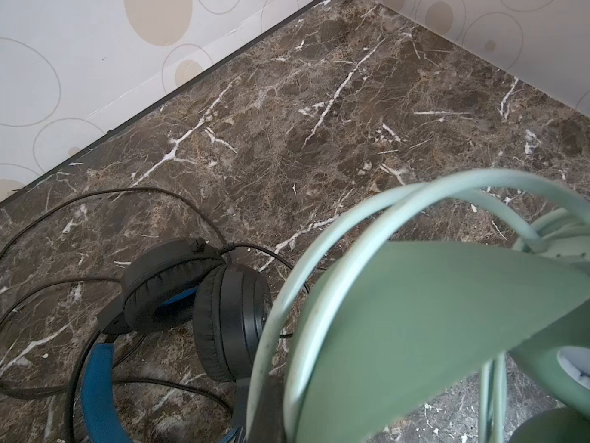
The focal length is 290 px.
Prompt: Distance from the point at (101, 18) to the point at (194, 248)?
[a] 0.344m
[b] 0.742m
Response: [a] 0.344m

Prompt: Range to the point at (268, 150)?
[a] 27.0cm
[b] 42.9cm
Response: [b] 42.9cm

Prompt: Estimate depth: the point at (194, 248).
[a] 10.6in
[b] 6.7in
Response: [a] 10.6in

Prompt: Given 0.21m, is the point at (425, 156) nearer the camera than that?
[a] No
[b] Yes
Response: [a] No

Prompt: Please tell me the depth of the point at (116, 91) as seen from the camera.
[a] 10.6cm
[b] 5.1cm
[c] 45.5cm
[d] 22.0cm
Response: [c] 45.5cm

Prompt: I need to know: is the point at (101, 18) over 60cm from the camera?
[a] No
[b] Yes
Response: [a] No

